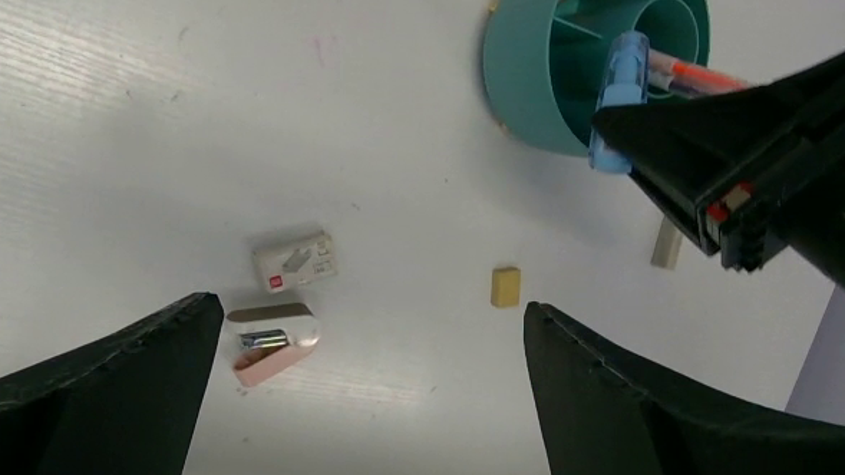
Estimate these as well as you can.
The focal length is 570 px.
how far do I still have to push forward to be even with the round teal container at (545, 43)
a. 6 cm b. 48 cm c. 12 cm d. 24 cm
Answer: d
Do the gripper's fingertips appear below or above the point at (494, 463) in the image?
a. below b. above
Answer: b
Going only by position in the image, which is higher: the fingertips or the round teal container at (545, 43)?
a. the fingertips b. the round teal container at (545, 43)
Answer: b
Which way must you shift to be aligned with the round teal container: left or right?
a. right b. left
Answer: a
